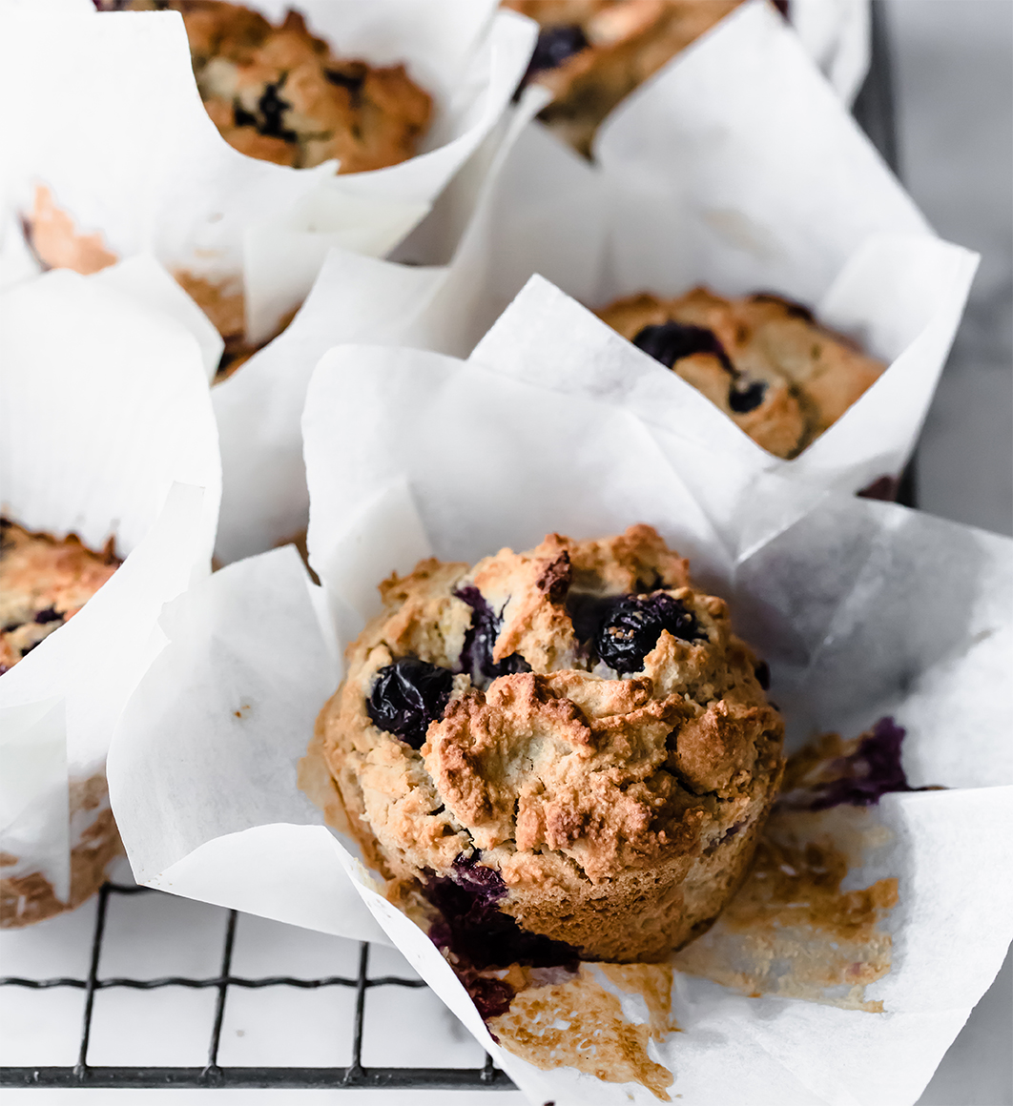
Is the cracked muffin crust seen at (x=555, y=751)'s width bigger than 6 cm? Yes
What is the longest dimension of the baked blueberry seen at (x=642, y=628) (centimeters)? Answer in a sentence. The real-world length of the baked blueberry seen at (x=642, y=628) comes to approximately 1.5 cm.
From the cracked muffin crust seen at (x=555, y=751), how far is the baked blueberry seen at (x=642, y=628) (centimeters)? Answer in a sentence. The real-world distance between the cracked muffin crust seen at (x=555, y=751) and the baked blueberry seen at (x=642, y=628) is approximately 2.5 cm.
